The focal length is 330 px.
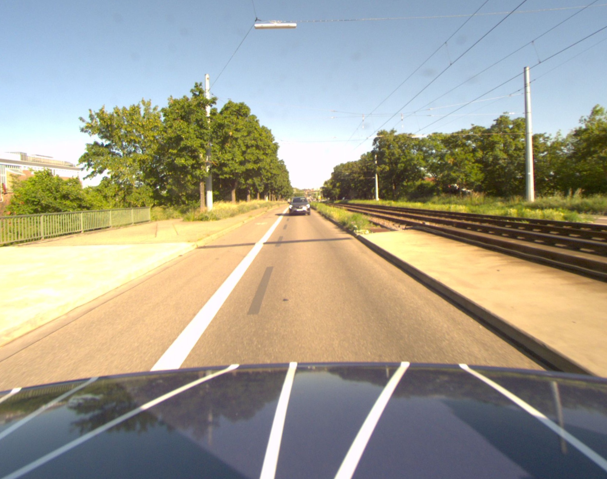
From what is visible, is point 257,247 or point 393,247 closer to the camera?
point 393,247

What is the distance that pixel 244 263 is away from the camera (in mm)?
8649

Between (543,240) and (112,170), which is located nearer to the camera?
(543,240)

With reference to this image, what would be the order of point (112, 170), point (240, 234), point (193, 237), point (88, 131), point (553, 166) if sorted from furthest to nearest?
point (553, 166) → point (88, 131) → point (112, 170) → point (240, 234) → point (193, 237)

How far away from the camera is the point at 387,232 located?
13.7 metres

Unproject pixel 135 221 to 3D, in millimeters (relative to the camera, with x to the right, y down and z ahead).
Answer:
(-9860, -1102, 19077)

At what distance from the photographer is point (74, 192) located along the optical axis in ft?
53.7

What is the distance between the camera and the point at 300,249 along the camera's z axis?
10377 millimetres

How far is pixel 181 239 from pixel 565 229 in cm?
1372

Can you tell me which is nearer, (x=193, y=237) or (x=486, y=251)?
(x=486, y=251)

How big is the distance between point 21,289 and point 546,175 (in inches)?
1666

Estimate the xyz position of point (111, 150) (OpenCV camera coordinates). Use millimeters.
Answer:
(-16009, -7412, 26316)

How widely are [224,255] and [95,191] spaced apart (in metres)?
12.1

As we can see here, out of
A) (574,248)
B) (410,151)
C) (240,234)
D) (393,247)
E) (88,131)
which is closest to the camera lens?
(574,248)

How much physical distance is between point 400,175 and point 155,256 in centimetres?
5594

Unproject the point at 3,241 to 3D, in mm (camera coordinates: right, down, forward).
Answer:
(-11565, 34, 12502)

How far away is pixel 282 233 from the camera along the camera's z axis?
49.7 feet

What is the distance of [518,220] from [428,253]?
9.56 meters

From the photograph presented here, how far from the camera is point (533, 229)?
492 inches

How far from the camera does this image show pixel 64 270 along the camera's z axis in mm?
7635

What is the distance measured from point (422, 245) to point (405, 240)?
1.15m

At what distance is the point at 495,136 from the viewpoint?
118 ft

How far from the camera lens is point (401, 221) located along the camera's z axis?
1720 cm
